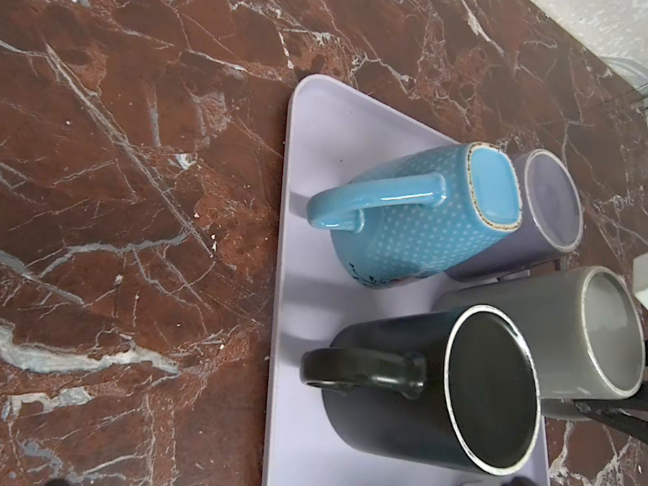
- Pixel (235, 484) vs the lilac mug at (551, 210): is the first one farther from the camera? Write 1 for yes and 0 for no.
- 0
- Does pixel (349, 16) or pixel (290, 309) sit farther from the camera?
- pixel (349, 16)
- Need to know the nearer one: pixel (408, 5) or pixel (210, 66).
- pixel (210, 66)
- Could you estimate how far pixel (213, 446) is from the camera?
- 0.25 m
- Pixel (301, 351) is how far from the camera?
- 0.29 m
